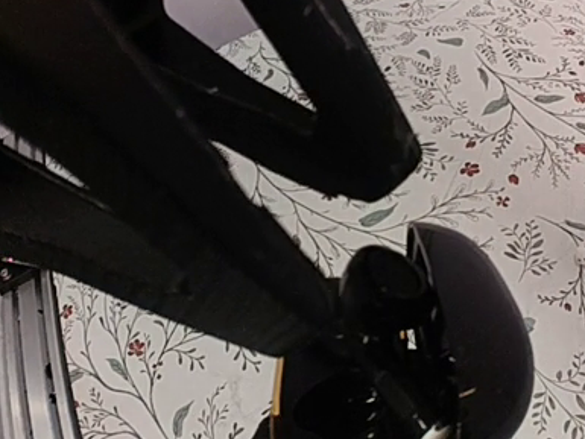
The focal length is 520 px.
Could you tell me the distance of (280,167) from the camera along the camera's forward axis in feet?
0.286

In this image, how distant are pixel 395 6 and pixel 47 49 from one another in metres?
0.674

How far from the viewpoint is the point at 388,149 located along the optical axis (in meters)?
0.073

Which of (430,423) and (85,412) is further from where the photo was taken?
(85,412)

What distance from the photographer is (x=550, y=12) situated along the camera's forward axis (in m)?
0.546

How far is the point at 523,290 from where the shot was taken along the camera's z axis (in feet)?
1.106

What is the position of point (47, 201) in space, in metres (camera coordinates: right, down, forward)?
(-0.033, -0.002, 0.064)

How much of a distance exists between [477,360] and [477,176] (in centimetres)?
37.2

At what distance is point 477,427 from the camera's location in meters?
0.063

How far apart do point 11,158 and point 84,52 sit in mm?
36

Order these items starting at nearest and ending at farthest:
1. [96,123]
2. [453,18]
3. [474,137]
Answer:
[96,123] → [474,137] → [453,18]

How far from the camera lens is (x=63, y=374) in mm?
394

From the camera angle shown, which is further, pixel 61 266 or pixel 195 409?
pixel 195 409

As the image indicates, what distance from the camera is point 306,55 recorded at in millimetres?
67

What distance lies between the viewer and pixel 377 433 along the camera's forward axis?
71 millimetres

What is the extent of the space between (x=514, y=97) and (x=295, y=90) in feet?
0.779

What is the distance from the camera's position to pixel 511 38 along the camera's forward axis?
52.9 cm

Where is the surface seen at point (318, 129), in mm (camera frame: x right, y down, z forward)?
(4, -14, 77)

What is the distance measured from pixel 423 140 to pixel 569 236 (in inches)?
6.49

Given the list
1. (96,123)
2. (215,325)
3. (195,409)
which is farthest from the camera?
(195,409)

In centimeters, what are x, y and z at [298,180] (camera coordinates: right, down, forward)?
(0.1, -0.7, 8.6)

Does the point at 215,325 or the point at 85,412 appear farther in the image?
the point at 85,412
